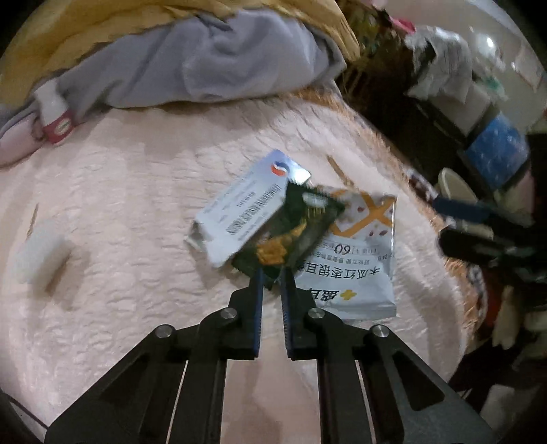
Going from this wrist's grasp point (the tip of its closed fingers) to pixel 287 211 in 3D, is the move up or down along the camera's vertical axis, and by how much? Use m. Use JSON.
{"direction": "up", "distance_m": 0.044}

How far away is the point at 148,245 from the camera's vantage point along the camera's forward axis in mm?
156

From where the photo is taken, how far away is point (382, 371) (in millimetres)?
48

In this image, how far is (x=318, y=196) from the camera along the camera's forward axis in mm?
165

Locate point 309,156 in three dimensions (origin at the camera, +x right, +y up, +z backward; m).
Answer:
(0.045, 0.078, -0.237)

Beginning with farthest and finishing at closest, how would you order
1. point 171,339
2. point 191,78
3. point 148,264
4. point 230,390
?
point 191,78 → point 148,264 → point 230,390 → point 171,339

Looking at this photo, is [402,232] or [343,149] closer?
[402,232]

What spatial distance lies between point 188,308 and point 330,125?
28.4 centimetres

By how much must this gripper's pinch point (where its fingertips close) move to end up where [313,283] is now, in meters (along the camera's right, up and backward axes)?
(0.030, -0.008, -0.011)

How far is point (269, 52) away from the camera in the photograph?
191 mm

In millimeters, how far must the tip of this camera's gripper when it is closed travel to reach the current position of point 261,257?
21

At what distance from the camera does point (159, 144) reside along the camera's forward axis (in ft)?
0.694

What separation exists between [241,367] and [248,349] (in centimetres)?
7.8

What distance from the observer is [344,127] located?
274 mm

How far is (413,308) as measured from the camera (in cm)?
15.1

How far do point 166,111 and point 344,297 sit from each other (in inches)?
11.95

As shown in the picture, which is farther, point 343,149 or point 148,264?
point 343,149

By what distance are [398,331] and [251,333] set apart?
0.145m

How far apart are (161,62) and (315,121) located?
0.753ft

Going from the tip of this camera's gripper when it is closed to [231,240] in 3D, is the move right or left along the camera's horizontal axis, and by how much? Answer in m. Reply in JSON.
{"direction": "left", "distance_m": 0.029}

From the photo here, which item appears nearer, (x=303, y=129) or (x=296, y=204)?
(x=296, y=204)

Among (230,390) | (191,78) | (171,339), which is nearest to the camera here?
(171,339)

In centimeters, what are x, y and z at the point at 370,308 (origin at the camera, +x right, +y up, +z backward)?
(6.8, -5.9, -12.5)

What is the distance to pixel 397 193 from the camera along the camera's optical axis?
9.10 inches

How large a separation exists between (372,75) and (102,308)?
1365 mm

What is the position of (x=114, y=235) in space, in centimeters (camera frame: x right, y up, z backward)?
(-14.0, -1.1, -15.1)

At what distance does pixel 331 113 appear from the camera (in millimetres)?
282
